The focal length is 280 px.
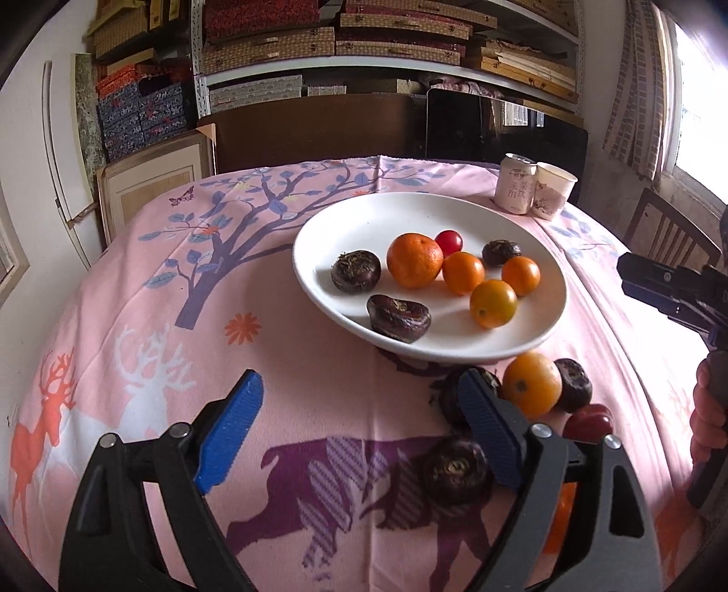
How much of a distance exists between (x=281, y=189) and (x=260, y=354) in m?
0.329

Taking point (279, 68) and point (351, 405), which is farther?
point (279, 68)

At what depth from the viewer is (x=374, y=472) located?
5.33 inches

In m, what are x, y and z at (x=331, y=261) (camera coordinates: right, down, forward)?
(-0.027, -0.035, 0.258)

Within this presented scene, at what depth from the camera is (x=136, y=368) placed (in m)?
0.170

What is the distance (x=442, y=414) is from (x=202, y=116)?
127.5cm

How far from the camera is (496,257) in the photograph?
0.246 meters

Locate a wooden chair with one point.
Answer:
[669, 227]

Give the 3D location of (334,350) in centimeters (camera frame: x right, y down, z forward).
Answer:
(-1.9, 3.6, 19.8)

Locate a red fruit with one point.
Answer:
(589, 421)

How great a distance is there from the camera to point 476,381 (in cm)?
9.8

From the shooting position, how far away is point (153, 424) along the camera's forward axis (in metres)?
0.142

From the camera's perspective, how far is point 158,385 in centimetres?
16.5

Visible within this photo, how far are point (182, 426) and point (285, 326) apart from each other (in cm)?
14.7

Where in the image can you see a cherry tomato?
(448, 241)

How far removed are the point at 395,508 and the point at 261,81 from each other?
4.217 feet

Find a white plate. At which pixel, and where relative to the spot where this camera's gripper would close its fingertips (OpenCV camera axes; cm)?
(318, 218), offset (-4.2, -11.7, 14.5)

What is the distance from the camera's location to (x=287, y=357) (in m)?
0.193

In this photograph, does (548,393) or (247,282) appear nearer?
(548,393)

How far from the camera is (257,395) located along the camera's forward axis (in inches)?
4.20

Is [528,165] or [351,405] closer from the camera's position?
[351,405]
